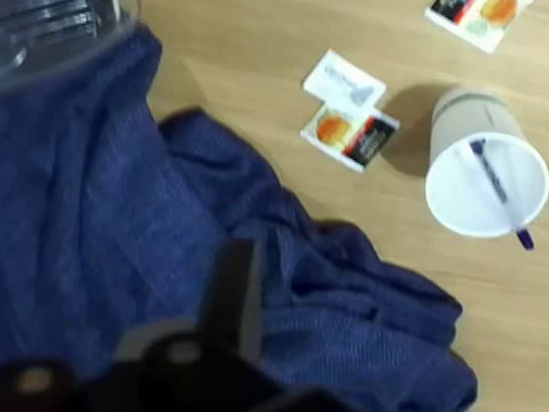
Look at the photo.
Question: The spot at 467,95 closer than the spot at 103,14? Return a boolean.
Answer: false

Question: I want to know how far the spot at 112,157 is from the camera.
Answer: 26.4 inches

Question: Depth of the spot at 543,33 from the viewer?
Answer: 25.0 inches

